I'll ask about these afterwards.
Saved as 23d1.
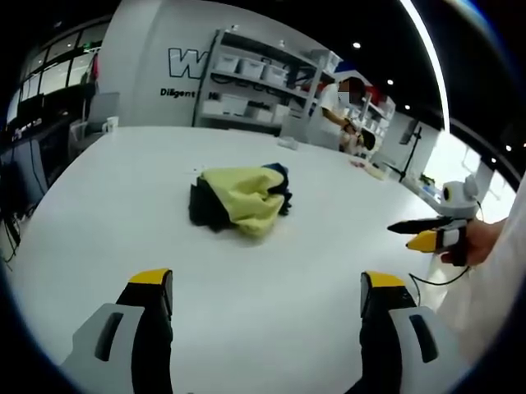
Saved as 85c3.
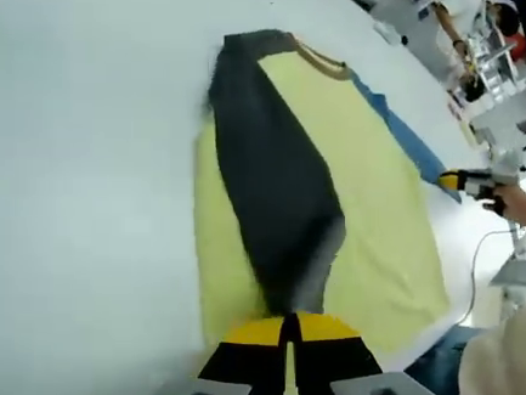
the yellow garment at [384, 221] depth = 29 cm
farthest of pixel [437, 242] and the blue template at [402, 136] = the blue template at [402, 136]
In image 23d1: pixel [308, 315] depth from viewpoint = 20 cm
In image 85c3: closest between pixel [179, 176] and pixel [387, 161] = pixel [179, 176]
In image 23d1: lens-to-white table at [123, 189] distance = 31 cm
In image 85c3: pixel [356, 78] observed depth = 41 cm
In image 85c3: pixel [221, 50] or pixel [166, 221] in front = pixel [166, 221]
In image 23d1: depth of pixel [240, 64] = 171 cm
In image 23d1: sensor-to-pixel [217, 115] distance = 191 cm
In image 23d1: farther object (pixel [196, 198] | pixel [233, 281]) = pixel [196, 198]
